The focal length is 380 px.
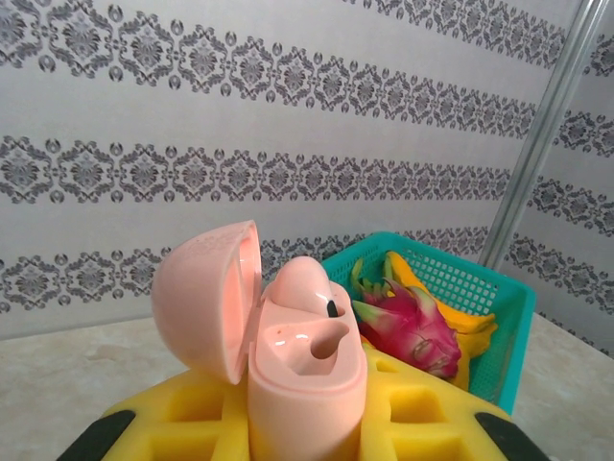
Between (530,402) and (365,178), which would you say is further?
(365,178)

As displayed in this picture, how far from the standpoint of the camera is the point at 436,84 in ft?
2.002

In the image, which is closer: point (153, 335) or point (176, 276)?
point (176, 276)

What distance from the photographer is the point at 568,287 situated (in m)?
0.756

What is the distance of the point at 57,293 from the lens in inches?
17.76

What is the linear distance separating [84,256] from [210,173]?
18.1 cm

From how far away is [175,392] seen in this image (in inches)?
2.79

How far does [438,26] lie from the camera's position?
1.852ft

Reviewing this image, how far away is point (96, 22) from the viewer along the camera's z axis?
0.365m

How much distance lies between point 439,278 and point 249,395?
631 millimetres

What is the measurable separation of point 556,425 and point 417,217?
38.6 cm

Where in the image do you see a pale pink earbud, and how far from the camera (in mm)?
(297, 284), 84 mm

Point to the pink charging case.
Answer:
(299, 379)

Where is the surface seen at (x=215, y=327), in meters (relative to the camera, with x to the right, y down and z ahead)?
(-0.014, 0.015, 0.060)

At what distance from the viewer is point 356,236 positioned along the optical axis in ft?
2.178

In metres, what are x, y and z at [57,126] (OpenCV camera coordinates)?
(-0.250, -0.110, 0.384)

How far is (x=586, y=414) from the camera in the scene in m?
0.495

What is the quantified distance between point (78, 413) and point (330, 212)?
41.9 centimetres

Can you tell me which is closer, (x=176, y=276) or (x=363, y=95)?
(x=176, y=276)
